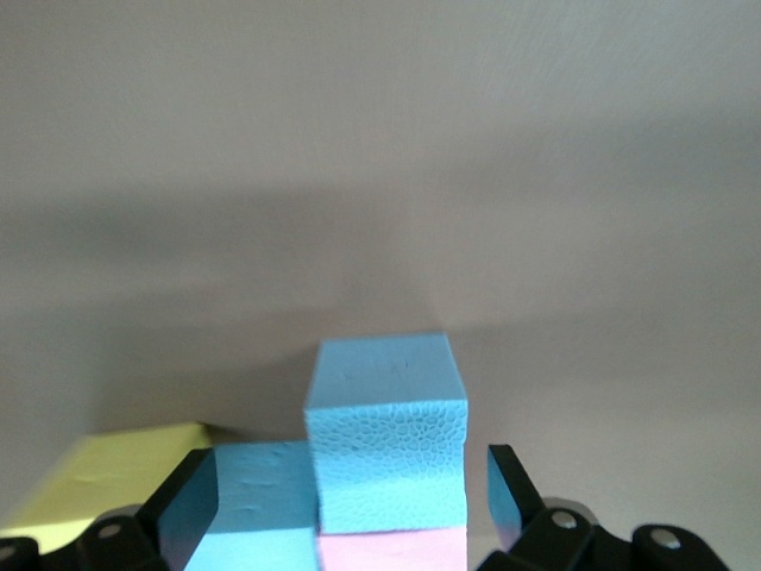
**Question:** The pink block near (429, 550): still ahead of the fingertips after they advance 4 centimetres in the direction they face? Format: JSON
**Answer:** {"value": false}

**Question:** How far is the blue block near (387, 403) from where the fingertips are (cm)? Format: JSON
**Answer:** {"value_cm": 2.2}

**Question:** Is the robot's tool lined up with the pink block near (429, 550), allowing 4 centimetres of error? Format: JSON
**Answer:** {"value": false}

